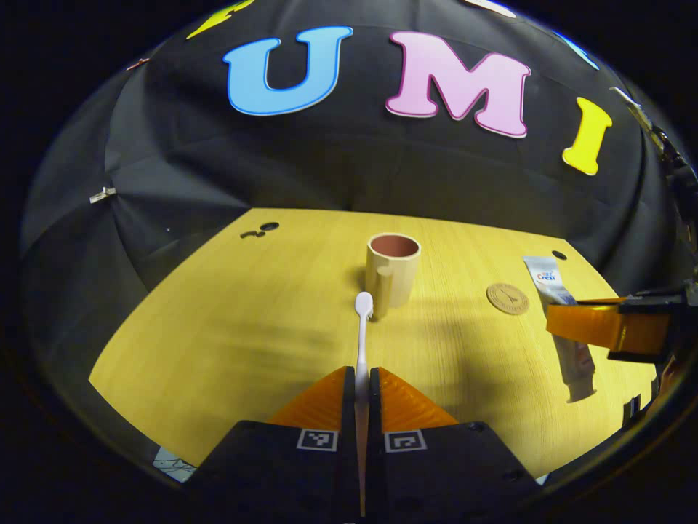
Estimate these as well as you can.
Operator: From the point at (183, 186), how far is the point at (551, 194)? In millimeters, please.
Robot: 1113
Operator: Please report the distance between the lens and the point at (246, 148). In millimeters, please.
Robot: 525
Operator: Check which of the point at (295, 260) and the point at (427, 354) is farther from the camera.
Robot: point at (295, 260)
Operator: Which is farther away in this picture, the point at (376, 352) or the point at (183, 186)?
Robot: point at (183, 186)
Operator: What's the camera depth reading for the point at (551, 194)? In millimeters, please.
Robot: 463
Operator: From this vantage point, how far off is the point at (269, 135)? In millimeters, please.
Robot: 497
